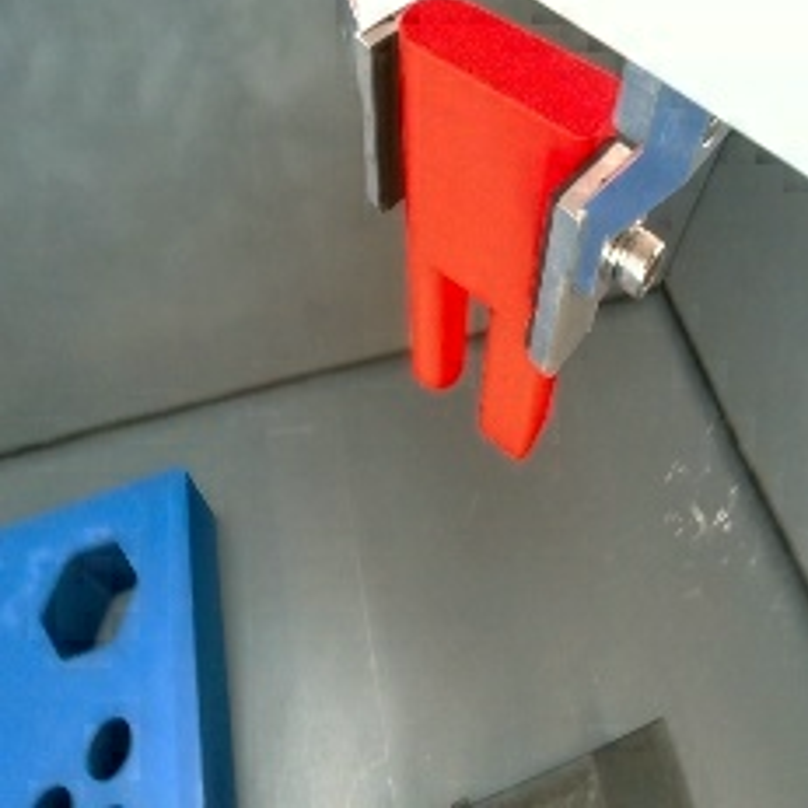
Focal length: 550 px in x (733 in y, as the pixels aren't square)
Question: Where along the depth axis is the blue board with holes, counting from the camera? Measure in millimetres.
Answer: 246 mm.

